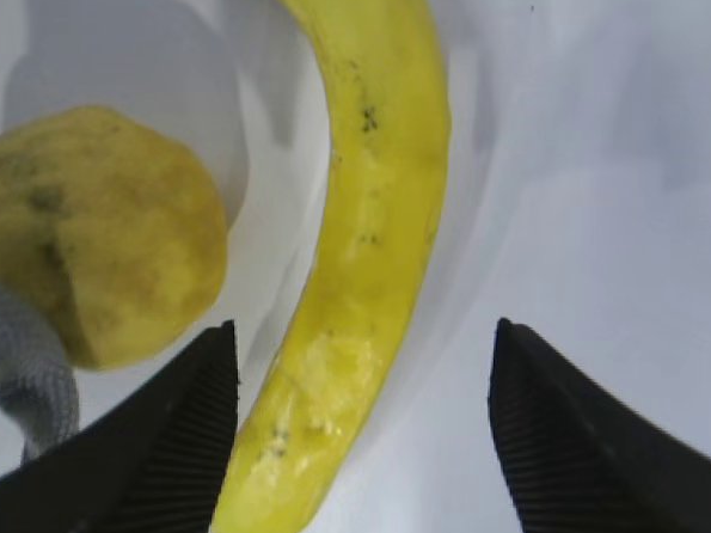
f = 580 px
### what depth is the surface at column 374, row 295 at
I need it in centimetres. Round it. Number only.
17

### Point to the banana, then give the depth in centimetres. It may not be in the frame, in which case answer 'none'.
column 357, row 240, 16 cm

